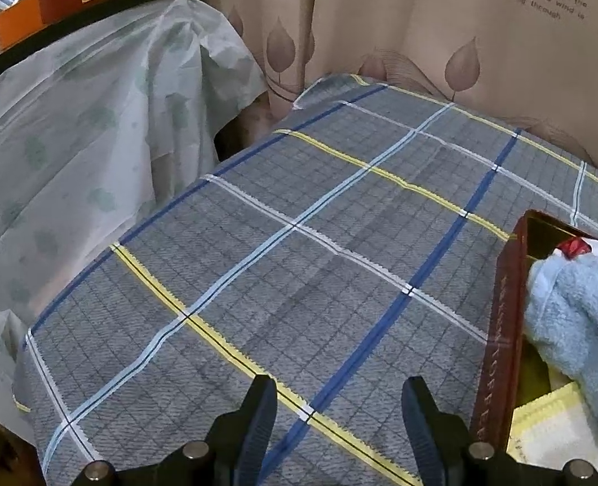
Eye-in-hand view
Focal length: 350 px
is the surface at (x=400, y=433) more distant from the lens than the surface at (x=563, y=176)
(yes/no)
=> No
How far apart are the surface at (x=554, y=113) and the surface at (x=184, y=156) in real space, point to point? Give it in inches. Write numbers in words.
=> Twenty-eight inches
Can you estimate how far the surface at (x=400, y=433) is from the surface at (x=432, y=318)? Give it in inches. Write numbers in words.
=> Three inches
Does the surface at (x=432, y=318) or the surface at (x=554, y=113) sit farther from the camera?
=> The surface at (x=554, y=113)
